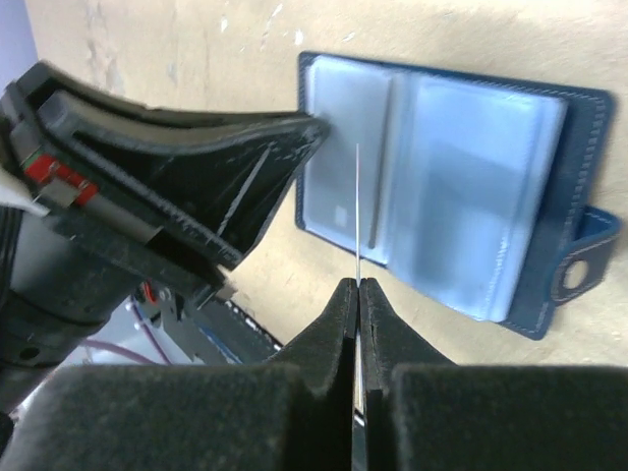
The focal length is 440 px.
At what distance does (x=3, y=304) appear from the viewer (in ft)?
0.567

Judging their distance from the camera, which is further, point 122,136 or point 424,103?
point 424,103

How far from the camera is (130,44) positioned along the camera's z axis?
39.0 centimetres

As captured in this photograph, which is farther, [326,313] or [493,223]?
[493,223]

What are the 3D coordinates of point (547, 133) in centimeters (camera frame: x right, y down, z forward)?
(8.2, -3.6, 14.8)

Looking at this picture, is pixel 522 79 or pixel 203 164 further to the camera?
pixel 203 164

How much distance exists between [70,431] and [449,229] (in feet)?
0.585

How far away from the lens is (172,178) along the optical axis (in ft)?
0.600

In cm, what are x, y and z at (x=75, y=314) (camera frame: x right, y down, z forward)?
(-9.3, 3.1, 18.4)

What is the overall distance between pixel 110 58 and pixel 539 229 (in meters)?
0.415

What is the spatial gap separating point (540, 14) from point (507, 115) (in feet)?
0.118

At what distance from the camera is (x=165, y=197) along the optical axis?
0.181m

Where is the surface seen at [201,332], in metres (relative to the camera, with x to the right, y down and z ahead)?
(-0.112, 0.098, 0.459)

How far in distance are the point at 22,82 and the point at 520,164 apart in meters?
0.183

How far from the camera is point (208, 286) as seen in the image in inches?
7.80

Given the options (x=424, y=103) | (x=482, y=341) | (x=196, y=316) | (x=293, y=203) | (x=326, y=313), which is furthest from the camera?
(x=196, y=316)

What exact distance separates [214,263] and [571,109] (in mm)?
160

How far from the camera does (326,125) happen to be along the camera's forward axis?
0.743 feet

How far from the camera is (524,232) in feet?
0.541

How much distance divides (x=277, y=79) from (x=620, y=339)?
0.220 m

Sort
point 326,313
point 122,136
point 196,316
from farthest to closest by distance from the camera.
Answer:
1. point 196,316
2. point 122,136
3. point 326,313

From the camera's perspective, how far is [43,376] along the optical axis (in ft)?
0.638

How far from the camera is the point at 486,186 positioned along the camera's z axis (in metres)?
0.172
